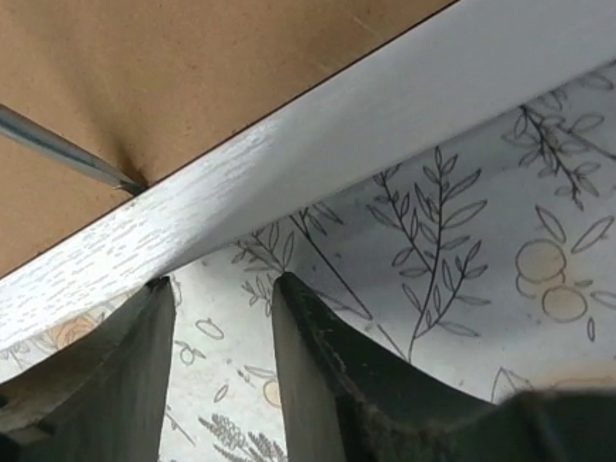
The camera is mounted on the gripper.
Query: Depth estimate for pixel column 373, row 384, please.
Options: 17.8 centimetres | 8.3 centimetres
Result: 8.3 centimetres
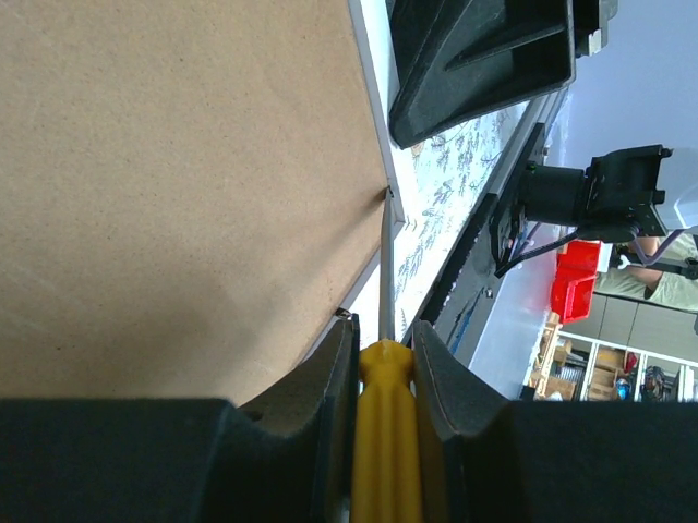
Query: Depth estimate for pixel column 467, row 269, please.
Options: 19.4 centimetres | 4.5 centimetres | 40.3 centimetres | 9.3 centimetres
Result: 40.3 centimetres
